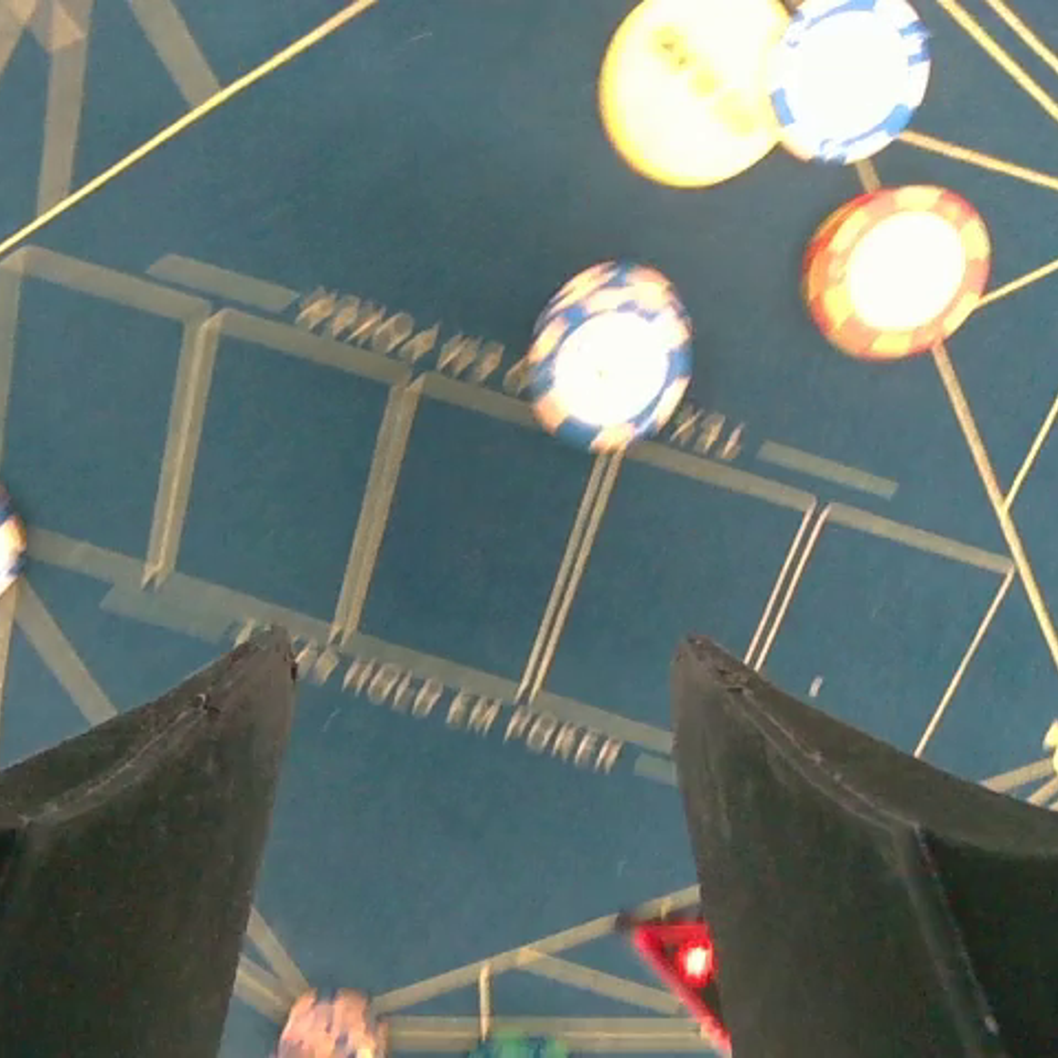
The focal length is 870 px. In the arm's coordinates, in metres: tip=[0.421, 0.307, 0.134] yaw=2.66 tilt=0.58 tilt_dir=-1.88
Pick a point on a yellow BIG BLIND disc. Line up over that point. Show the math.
Yellow BIG BLIND disc: at (684, 89)
Where the gripper would land: (525, 492)
Error right in the image ≈ 0.039 m
Error up in the image ≈ 0.108 m
Image right, in the arm's axes = (cos(yaw), sin(yaw)) = (cos(2.66), sin(2.66)) = (-0.886, 0.463)
Image up, in the arm's axes = (-sin(yaw), cos(yaw)) = (-0.463, -0.886)
Move = error right * image right + error up * image up = 0.039 * (-0.886, 0.463) + 0.108 * (-0.463, -0.886) = (-0.085, -0.078) m
New position = tip + move = (0.421, 0.307) + (-0.085, -0.078) = (0.336, 0.229) m
Length of the move = sqrt((-0.085)^2 + (-0.078)^2) = 0.115 m
Lined up to begin with (within 0.02 m)? 0.115 >= 0.02, so no
